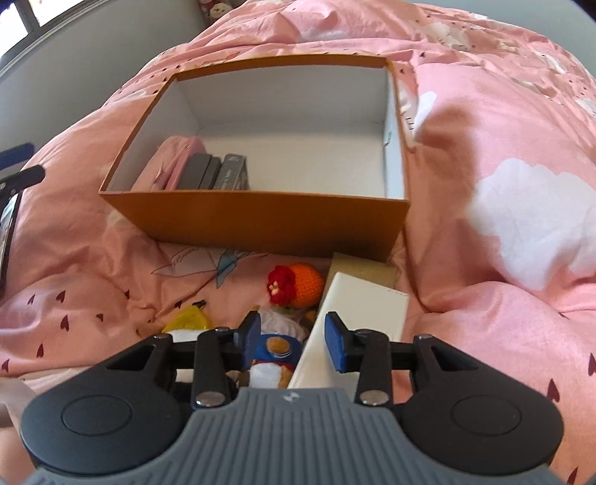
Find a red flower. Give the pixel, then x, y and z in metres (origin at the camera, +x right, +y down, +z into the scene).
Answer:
(283, 284), at (-0.009, 0.027, 0.230)

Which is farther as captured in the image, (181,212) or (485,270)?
(181,212)

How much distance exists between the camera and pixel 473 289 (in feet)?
0.681

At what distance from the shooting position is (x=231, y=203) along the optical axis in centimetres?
22.9

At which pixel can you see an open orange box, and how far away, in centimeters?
[261,220], 24.9 centimeters

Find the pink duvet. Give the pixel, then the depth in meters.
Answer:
[503,168], 0.190 meters

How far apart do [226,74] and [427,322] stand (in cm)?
38.6

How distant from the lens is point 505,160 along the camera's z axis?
191 mm

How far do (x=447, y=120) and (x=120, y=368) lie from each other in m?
0.385

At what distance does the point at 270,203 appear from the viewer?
0.221 metres

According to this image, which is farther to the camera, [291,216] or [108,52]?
[108,52]

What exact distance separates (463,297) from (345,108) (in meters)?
0.291

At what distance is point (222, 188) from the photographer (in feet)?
0.916

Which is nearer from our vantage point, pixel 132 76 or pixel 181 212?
pixel 181 212

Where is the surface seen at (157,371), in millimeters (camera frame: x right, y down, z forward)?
(-36, 32, 64)

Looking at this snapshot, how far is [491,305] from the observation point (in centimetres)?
18.1

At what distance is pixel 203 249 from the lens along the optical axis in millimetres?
314

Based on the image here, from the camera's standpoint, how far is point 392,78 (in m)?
0.265

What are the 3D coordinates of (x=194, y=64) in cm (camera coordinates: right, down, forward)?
(-22.8, -42.8, 50.6)

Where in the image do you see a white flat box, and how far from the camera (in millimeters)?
[354, 310], 185 millimeters

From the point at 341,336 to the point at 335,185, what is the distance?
0.258 meters
